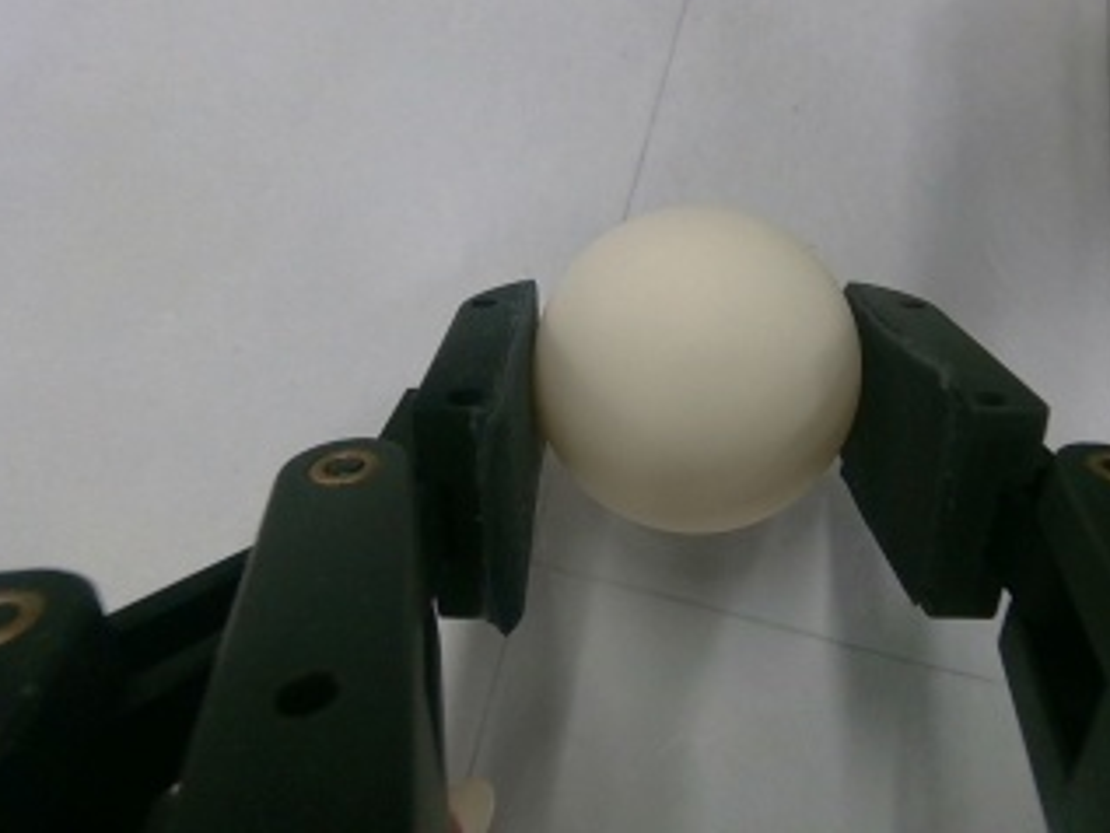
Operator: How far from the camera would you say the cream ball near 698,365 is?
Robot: 2.8 in
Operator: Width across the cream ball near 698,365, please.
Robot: 1.3 in
